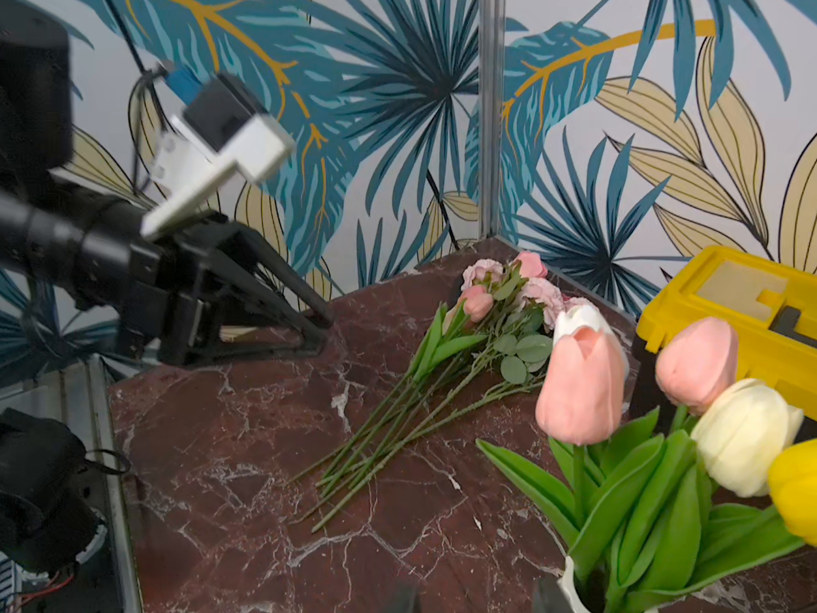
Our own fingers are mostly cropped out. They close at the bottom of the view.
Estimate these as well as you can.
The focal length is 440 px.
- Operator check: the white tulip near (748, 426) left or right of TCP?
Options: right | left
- right
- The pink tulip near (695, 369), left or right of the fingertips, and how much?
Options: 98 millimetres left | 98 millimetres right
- 98 millimetres right
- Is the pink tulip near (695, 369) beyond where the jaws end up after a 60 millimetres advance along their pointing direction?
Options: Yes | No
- Yes
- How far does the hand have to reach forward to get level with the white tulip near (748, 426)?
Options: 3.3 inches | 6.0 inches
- 3.3 inches
